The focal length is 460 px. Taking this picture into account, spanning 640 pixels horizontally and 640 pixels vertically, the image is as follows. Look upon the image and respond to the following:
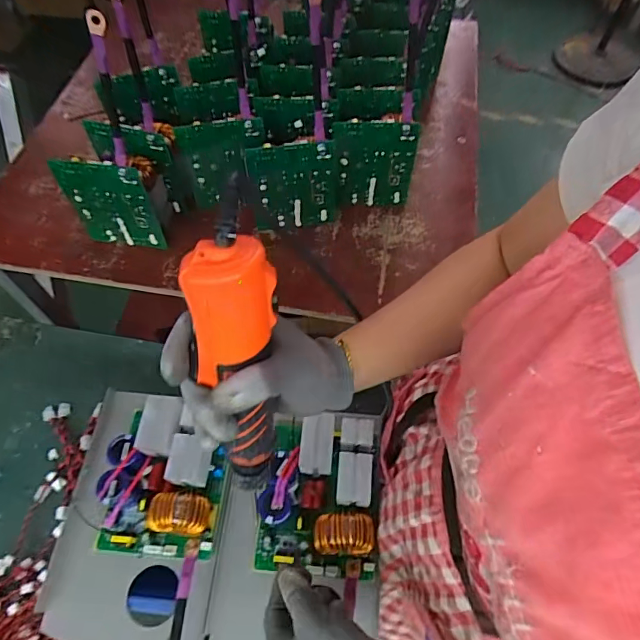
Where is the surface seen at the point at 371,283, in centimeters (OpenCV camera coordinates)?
(7.7, -5.5, 67.5)

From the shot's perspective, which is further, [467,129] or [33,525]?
[467,129]

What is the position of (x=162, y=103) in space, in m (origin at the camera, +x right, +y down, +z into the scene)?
(-0.240, -0.329, 0.692)

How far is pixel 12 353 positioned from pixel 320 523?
51.1cm

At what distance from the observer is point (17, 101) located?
781mm

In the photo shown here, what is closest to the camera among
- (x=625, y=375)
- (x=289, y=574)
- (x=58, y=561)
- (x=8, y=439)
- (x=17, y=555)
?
(x=625, y=375)

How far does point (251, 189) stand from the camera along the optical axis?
70.8 cm

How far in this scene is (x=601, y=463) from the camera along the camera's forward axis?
0.609 ft

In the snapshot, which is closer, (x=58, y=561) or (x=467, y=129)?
(x=58, y=561)

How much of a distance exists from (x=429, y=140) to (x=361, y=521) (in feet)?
2.17

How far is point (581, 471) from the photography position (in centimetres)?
19.0

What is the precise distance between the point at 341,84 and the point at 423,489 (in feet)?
1.94

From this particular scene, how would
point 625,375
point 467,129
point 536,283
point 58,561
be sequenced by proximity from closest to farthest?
point 625,375 → point 536,283 → point 58,561 → point 467,129

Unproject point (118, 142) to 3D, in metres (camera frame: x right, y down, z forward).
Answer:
(-0.237, -0.209, 0.536)

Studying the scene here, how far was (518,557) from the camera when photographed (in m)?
0.20

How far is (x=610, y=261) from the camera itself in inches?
7.86

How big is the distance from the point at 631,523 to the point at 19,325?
2.471ft

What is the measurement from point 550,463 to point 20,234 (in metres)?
0.77

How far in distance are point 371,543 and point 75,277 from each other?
54.9 centimetres

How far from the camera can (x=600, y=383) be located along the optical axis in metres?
0.20

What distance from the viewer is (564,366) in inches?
8.17

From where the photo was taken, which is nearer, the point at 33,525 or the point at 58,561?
the point at 58,561

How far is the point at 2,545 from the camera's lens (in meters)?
0.56
